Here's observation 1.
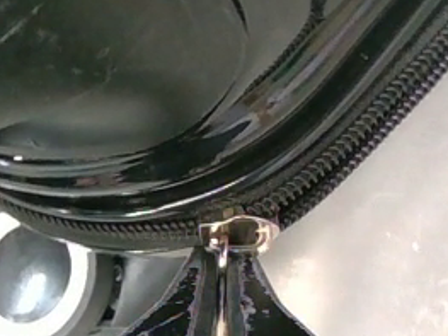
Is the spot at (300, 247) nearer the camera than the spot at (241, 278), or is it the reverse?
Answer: spot at (241, 278)
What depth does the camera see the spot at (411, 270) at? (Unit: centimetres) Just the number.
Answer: 23.4
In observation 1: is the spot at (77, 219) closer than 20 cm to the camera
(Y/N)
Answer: Y
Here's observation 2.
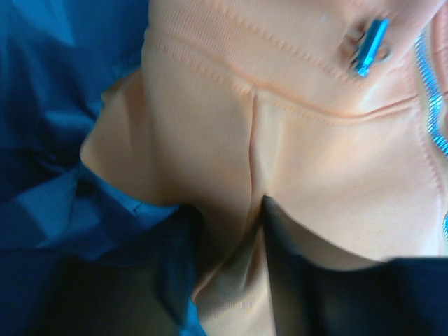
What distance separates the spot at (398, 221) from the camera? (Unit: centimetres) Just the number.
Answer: 21.8
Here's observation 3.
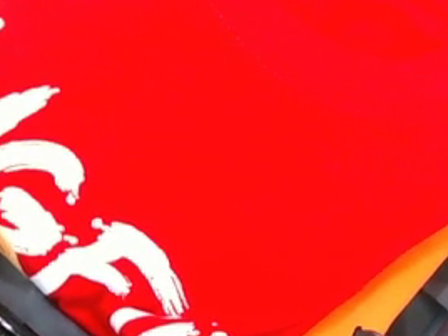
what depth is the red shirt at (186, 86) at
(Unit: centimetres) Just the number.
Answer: 26.0
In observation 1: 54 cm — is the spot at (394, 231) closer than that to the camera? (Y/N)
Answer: Y
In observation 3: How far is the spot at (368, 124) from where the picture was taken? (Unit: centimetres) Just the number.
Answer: 26.1
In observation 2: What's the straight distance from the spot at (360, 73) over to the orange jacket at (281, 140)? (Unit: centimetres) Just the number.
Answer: 7.3
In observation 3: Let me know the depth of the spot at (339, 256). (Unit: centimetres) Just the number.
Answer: 25.2
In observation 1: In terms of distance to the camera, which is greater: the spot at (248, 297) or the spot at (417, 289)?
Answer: spot at (417, 289)
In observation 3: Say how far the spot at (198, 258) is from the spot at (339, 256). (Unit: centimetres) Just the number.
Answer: 5.4
